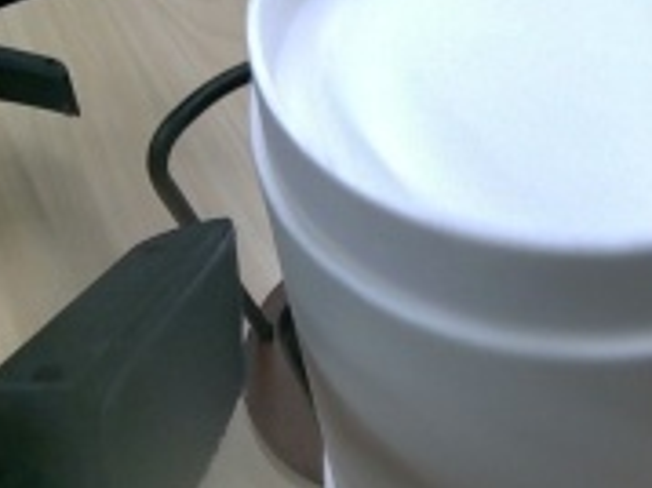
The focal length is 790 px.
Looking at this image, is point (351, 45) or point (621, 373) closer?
point (621, 373)

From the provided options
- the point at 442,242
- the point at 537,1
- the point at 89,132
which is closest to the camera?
the point at 442,242

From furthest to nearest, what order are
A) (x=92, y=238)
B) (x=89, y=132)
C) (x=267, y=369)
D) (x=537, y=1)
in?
(x=89, y=132), (x=92, y=238), (x=267, y=369), (x=537, y=1)

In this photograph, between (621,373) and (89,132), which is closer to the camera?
(621,373)

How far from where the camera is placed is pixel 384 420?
0.095 metres

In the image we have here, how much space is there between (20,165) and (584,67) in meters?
0.391

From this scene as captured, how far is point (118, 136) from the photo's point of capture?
0.432m

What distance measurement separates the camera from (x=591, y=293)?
0.069m

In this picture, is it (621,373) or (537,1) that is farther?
(537,1)

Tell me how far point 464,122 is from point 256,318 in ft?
0.791

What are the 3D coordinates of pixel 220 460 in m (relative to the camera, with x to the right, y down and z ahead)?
(-0.038, 0.082, 0.317)

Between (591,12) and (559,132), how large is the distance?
0.020m

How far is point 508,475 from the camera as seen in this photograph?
0.089m

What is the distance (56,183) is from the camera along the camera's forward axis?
1.379ft

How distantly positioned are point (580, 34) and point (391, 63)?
23mm

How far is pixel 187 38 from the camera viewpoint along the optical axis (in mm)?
470

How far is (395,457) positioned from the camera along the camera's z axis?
0.327ft

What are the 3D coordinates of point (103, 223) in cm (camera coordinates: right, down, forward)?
(-10.2, -1.0, 39.8)

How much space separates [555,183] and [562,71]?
16mm

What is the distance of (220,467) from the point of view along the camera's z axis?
315mm

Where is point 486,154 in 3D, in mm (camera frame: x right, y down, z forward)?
(17, -10, 83)

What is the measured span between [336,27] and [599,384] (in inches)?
2.05

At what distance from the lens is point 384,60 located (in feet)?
0.305
